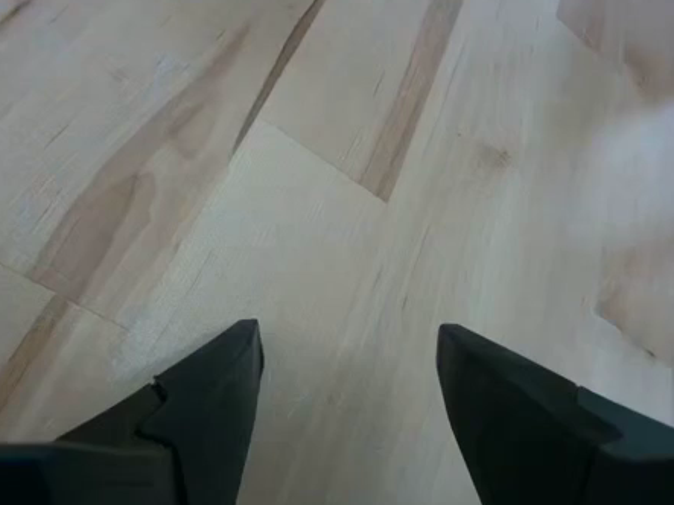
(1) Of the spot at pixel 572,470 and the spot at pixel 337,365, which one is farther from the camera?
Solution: the spot at pixel 337,365
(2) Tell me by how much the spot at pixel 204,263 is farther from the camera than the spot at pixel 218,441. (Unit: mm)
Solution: 37 millimetres
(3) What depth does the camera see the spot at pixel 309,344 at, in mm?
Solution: 119 millimetres
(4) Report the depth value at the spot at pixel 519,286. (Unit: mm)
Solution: 164 millimetres
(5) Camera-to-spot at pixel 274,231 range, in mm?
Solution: 122 millimetres
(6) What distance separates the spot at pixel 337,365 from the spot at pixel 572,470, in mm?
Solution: 66 millimetres
